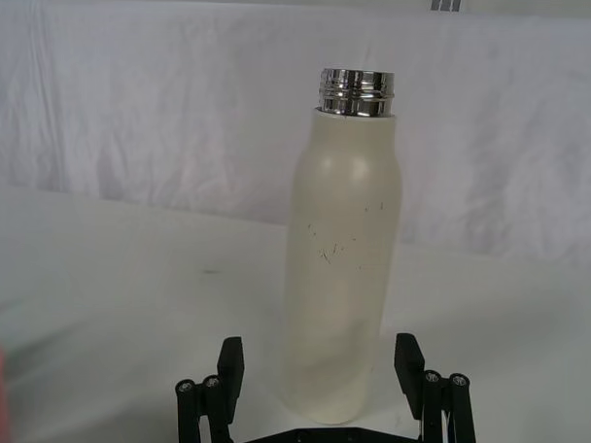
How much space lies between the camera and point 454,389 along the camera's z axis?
139 mm

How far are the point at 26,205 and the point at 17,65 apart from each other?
247mm

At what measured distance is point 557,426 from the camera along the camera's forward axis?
0.853 ft

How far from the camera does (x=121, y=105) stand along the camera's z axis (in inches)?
25.42

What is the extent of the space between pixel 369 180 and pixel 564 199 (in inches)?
20.40

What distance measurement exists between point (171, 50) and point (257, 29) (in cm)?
14.2

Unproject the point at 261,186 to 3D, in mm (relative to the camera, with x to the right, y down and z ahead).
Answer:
(-55, -58, 635)

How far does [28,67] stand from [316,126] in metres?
0.717

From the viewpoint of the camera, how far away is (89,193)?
725 mm

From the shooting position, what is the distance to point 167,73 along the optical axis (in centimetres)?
60.7

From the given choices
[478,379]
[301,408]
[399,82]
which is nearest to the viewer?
[301,408]

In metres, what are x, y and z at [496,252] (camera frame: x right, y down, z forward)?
(0.312, 0.048, 0.585)

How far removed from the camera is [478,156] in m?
0.544

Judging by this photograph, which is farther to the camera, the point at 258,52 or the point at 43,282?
the point at 258,52

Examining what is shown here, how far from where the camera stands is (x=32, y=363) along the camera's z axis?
29.9 cm

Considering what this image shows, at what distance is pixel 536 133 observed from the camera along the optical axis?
517mm

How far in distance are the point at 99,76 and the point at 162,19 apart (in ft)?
0.495

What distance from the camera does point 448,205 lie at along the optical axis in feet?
1.893

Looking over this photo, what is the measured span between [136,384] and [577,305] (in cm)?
44.9

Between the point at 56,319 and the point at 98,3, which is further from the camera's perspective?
the point at 98,3

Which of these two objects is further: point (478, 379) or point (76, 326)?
point (76, 326)

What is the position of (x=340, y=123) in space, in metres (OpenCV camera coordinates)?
(0.018, -0.039, 0.155)

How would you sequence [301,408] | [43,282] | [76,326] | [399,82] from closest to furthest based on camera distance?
[301,408] → [76,326] → [43,282] → [399,82]
